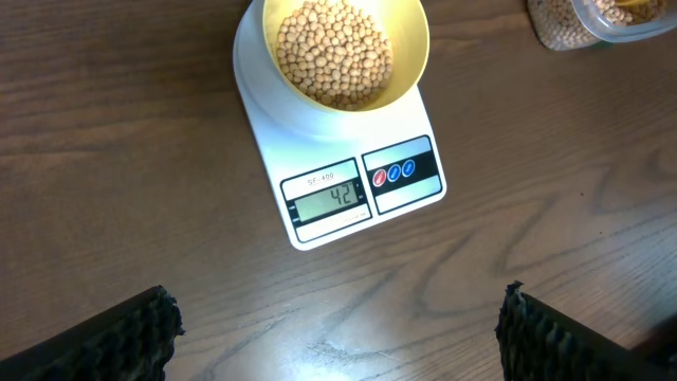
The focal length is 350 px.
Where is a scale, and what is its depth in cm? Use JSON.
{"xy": [353, 164], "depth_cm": 29.4}
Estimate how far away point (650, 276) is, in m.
0.39
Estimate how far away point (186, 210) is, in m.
0.28
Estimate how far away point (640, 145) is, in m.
0.40
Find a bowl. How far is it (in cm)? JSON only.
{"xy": [403, 20], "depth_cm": 26.5}
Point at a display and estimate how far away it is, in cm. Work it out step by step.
Pixel: (330, 200)
Opposite edges: (298, 211), (354, 191)
Size in the image = √((354 - 298)² + (211 - 191)²) = 59 px
Real size ≈ 5.0 cm
Depth = focal length · real size / size in the image = 350 · 5.0 / 59 = 29.7 cm
